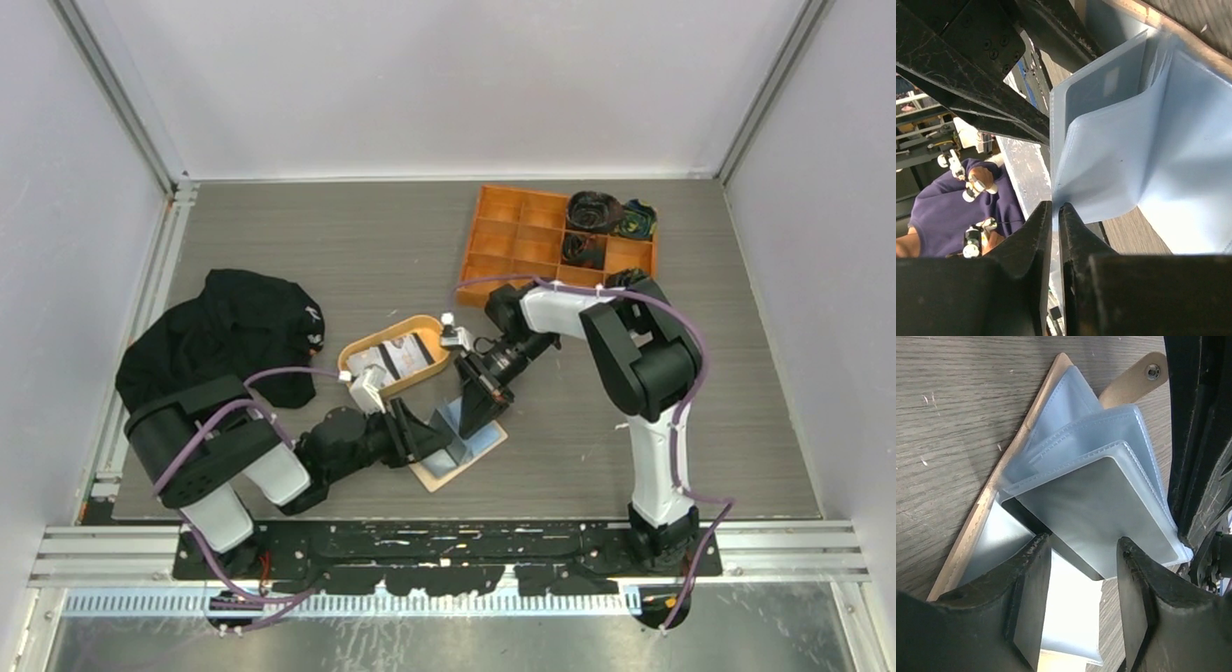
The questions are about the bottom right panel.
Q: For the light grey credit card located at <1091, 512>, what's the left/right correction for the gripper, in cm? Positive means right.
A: 0.5
